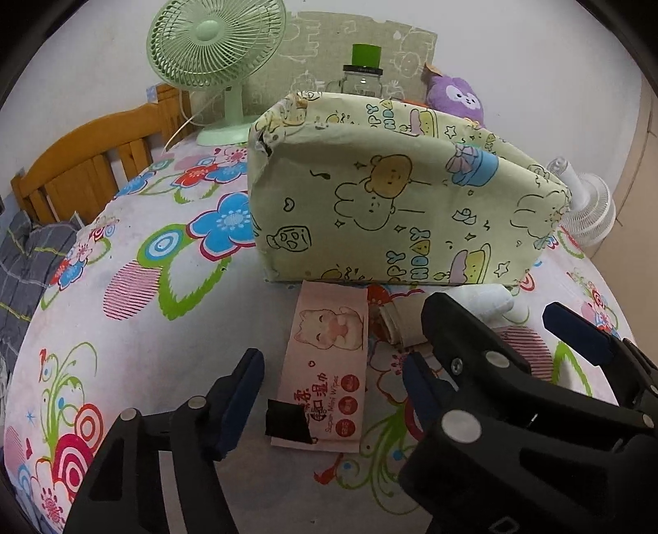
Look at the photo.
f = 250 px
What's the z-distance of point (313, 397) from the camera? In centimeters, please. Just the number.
10.8
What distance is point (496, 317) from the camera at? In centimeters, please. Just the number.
15.5
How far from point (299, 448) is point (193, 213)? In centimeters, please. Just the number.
22.1
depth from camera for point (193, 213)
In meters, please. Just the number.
0.213
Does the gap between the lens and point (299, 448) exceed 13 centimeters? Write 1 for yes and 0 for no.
0
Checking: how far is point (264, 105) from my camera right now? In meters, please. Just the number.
0.461
